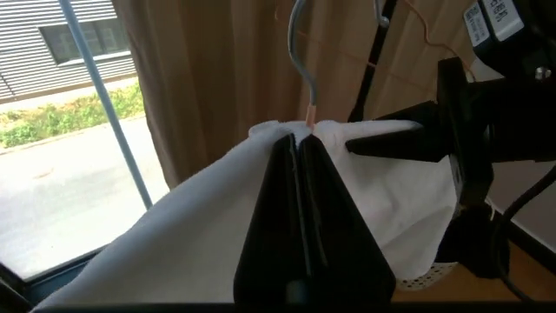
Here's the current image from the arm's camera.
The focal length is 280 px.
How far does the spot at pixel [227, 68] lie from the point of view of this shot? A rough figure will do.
It's about 65 centimetres away.
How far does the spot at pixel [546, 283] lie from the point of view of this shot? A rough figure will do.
It's about 122 centimetres away.
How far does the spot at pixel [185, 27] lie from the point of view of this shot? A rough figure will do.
It's about 57 centimetres away.
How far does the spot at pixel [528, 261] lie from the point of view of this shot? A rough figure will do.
It's about 130 centimetres away.
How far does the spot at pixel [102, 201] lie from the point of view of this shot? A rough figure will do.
It's about 104 centimetres away.
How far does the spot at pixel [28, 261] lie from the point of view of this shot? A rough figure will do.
It's about 105 centimetres away.
